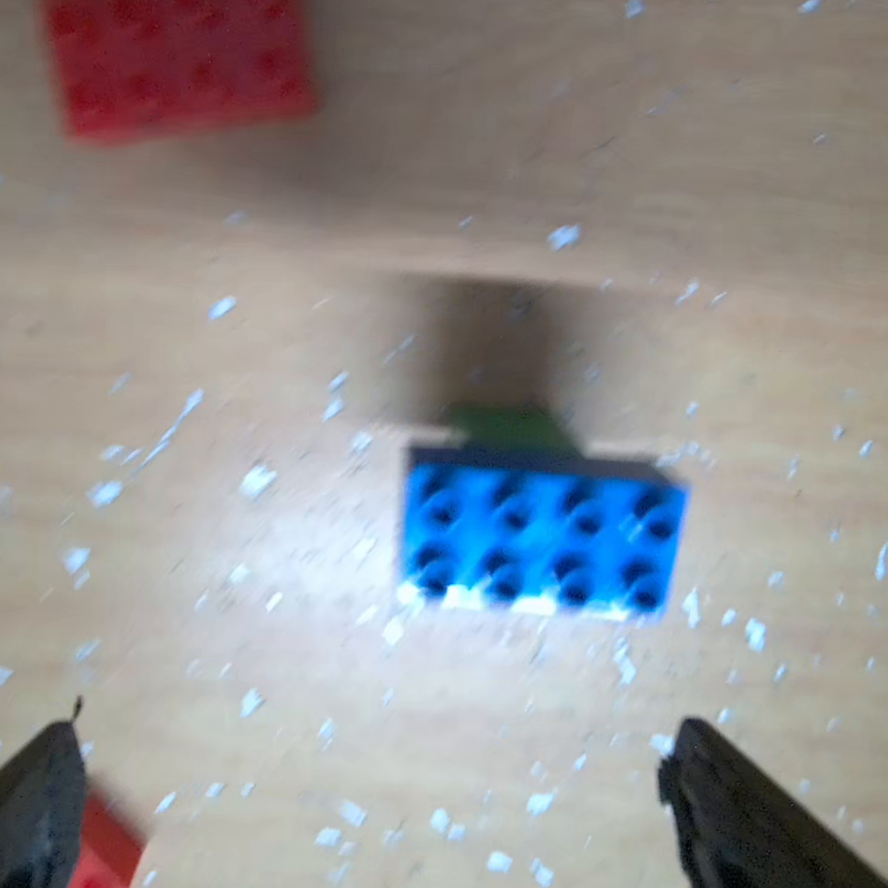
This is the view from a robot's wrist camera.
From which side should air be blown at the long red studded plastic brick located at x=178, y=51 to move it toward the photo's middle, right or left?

Left.

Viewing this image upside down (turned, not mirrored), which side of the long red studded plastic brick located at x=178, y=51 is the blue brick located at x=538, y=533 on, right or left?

Left.

